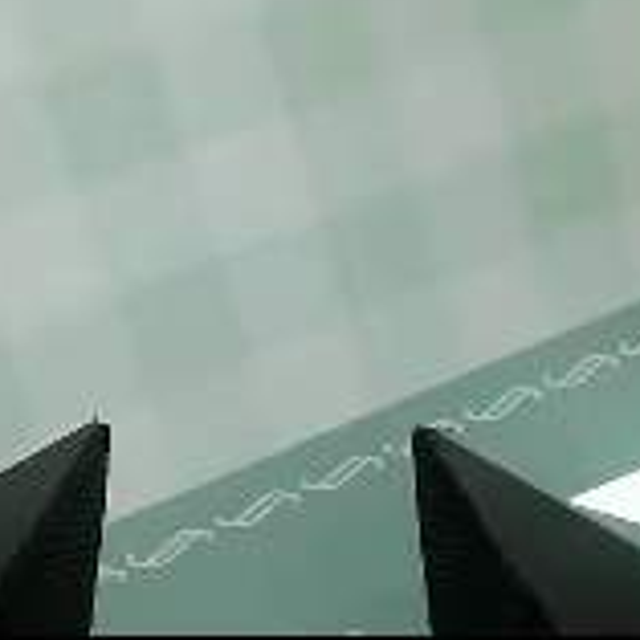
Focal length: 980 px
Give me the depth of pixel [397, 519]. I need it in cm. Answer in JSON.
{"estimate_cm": 38.4}
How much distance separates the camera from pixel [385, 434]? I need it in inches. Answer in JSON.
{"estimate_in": 14.8}
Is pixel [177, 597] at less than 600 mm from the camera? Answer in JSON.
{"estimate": true}
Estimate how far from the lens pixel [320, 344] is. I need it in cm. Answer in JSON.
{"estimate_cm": 36.3}
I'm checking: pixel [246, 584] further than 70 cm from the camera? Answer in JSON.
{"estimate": false}
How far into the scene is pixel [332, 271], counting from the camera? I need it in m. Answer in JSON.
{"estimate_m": 0.360}
